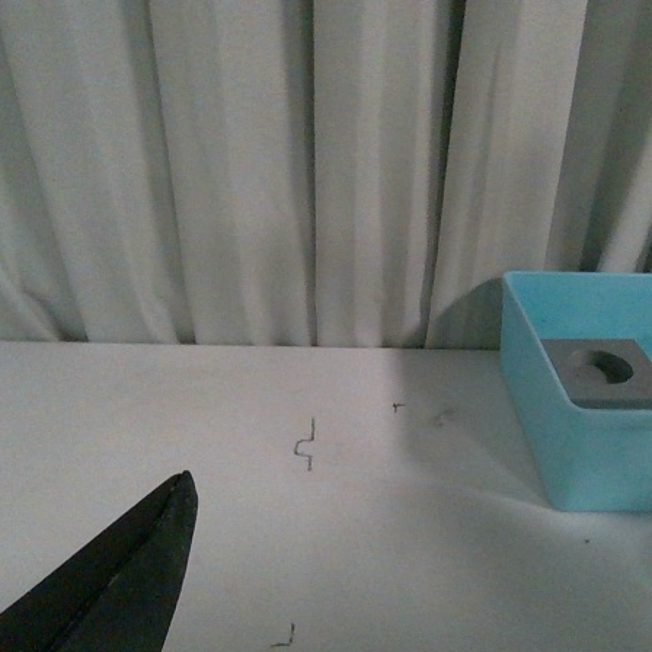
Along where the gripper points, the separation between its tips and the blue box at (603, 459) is 24 centimeters.
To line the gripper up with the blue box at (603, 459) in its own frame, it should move 16 centimeters to the right and 20 centimeters down.
